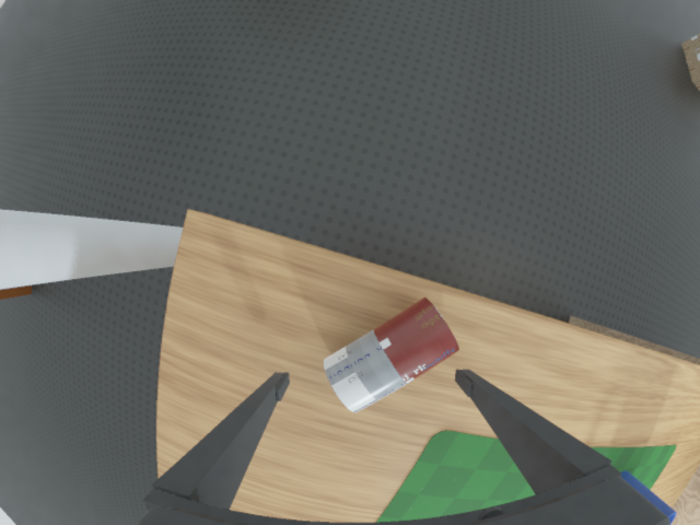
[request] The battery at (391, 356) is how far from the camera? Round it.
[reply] Approx. 13 cm.
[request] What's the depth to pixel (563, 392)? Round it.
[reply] Approx. 17 cm.
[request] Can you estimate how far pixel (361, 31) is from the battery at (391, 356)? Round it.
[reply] Approx. 98 cm.
